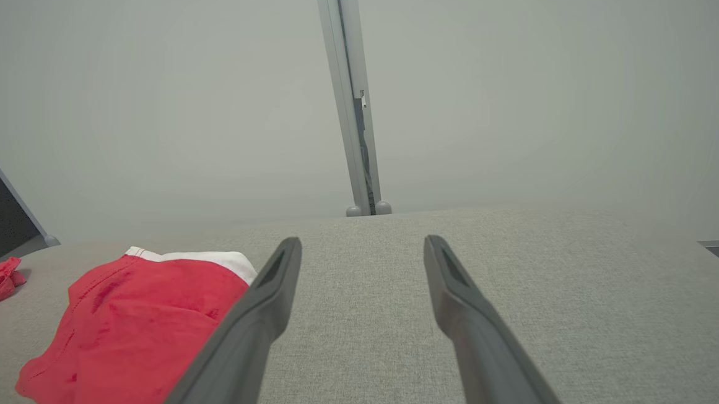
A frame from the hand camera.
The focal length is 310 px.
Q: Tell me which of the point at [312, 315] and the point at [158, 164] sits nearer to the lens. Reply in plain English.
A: The point at [312, 315] is the nearer one.
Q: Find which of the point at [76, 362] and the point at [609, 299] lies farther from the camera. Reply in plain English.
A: The point at [609, 299] is farther.
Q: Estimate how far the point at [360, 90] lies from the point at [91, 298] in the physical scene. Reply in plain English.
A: About 56.3 cm.
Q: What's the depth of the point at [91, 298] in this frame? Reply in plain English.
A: Roughly 25.0 cm from the viewpoint.
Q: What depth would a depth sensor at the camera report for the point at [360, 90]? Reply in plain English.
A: Close to 65.5 cm.
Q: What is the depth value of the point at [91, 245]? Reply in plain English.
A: 51.8 cm or so.
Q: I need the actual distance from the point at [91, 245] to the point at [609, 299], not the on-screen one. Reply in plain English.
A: It comes to 73.4 cm.
